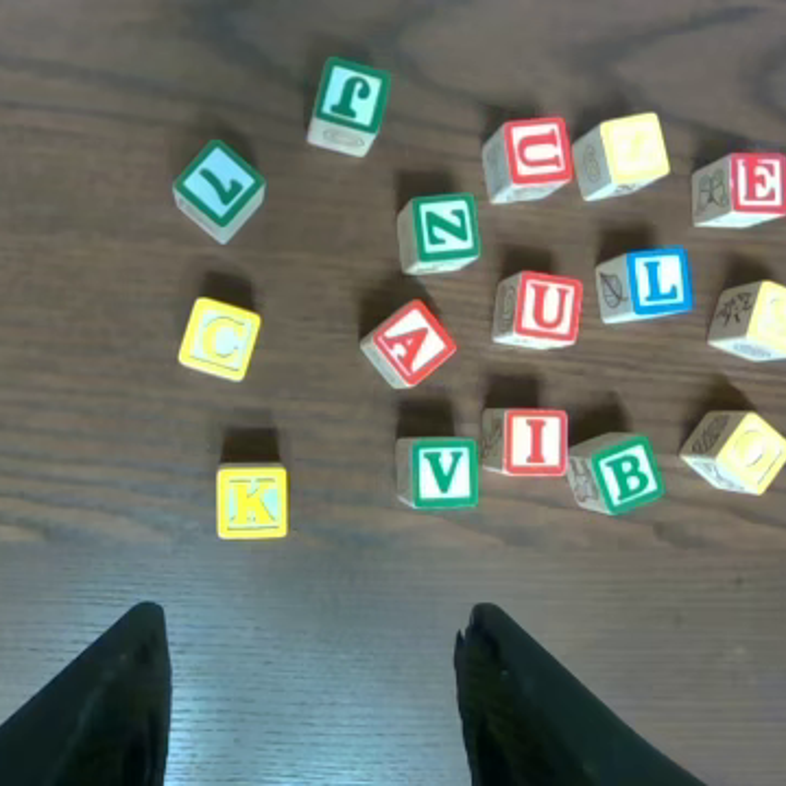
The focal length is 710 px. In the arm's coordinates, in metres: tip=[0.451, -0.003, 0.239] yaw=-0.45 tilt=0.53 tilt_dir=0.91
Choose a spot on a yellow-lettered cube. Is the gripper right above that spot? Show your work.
Yellow-lettered cube: pixel (223, 326)
Where the gripper would land: (243, 501)
Offset right in the image ≈ -0.010 m
Offset up in the image ≈ 0.076 m
Image right, in the arm's axes = (cos(yaw), sin(yaw)) = (cos(-0.45), sin(-0.45)) = (0.900, -0.435)
Image up, in the arm's axes = (-sin(yaw), cos(yaw)) = (0.435, 0.900)
Move = offset right * image right + offset up * image up = -0.010 * (0.900, -0.435) + 0.076 * (0.435, 0.900) = (0.024, 0.073) m
Goal = tip + move = (0.451, -0.003) + (0.024, 0.073) = (0.475, 0.070) m
Distance to move = sqrt(0.024^2 + 0.073^2) = 0.077 m
Lined up (within 0.02 m)? 0.077 >= 0.02, so no
